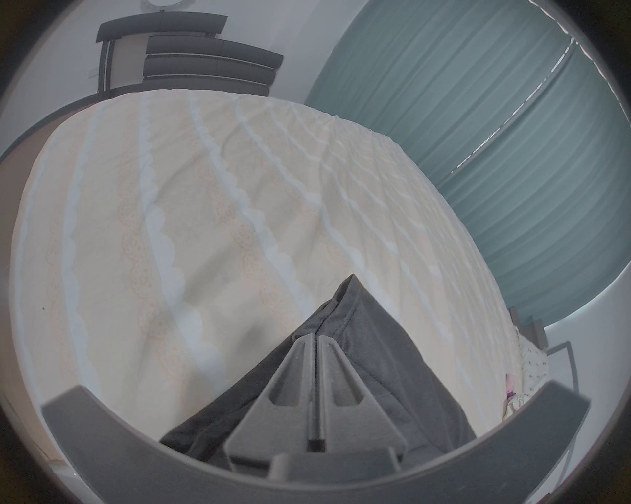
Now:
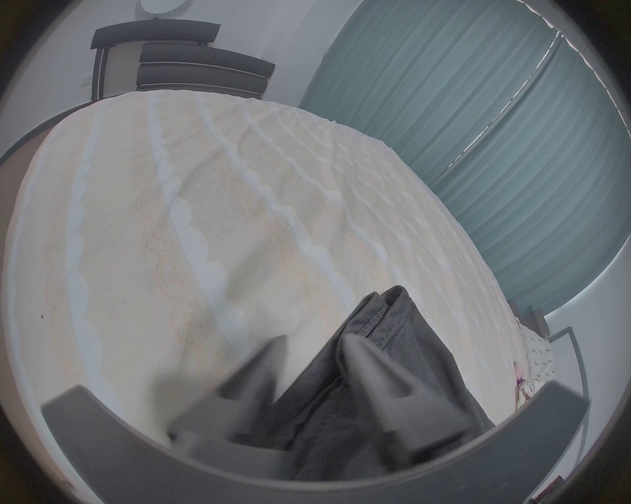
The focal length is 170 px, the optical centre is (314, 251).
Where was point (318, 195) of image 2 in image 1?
[296, 198]
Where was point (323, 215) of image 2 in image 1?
[297, 220]
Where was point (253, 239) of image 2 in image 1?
[217, 245]
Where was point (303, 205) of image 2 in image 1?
[277, 209]
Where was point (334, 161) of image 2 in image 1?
[325, 159]
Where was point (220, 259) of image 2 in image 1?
[183, 265]
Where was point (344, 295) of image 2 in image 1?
[304, 304]
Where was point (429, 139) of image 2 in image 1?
[438, 138]
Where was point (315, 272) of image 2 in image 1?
[275, 280]
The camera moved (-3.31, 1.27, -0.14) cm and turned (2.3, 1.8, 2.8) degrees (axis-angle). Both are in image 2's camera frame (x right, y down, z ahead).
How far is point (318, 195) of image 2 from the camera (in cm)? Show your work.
Same point in image 1: (296, 198)
Lens distortion: small
Without the rotation = (296, 198) rotated by (-2.3, -1.8, -2.8) degrees = (288, 206)
Shift in x = 288 - 318 = -30 px
Pixels from centre = 288 - 314 = -26 px
Depth = (focal length * move right - pixels from centre * move ahead) / shift = (170 * (-3.31) - (-26) * (-0.14)) / (-30) = (-562.7 - 3.64) / (-30) = -566.34 / (-30) = 18.9 cm
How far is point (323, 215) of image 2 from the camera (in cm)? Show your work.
Same point in image 1: (297, 220)
Lens distortion: small
Without the rotation = (297, 220) rotated by (-2.3, -1.8, -2.8) degrees = (290, 228)
Shift in x = 290 - 323 = -33 px
Pixels from centre = 290 - 314 = -24 px
Depth = (focal length * move right - pixels from centre * move ahead) / shift = (170 * (-3.31) - (-24) * (-0.14)) / (-33) = (-562.7 - 3.36) / (-33) = -566.06 / (-33) = 17.2 cm
